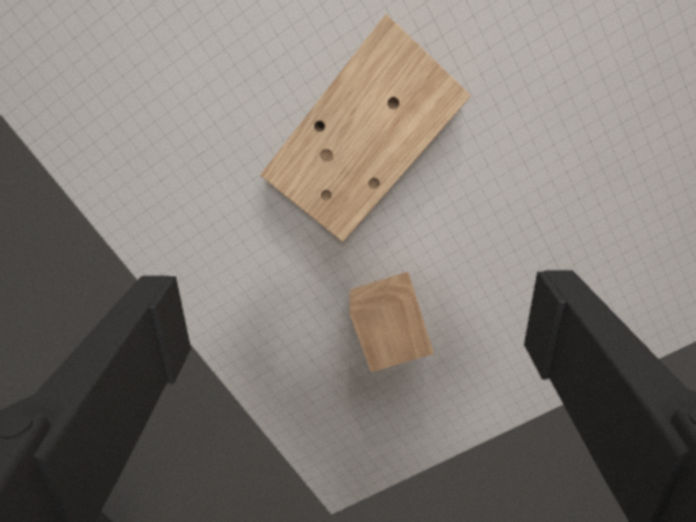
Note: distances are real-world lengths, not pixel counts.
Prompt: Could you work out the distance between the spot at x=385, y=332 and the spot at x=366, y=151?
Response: 0.117 m

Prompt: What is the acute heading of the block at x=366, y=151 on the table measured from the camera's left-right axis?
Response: 50°

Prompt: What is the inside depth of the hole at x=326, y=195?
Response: 0.009 m

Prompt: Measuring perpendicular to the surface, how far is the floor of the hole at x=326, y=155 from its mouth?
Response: 0.006 m

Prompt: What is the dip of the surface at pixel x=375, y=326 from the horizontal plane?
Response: 0°

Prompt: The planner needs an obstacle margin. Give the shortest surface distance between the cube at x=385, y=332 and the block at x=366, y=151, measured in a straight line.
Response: 0.044 m

